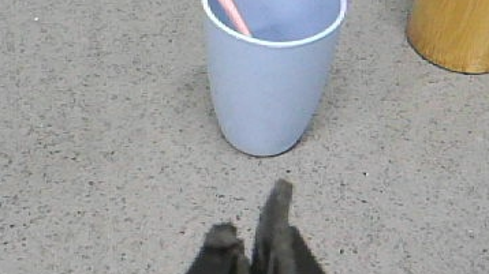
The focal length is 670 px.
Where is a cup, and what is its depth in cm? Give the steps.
Pixel: (267, 75)
Opposite edges: (208, 60), (333, 49)
Size in the image = sqrt((333 - 208)^2 + (60 - 49)^2) = 125 px
True size ≈ 7.0 cm
Distance from the camera = focal length * true size / size in the image = 670 * 7.0 / 125 = 37.5 cm
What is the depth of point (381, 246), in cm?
38.4
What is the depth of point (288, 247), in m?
0.107
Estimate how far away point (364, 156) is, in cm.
42.9
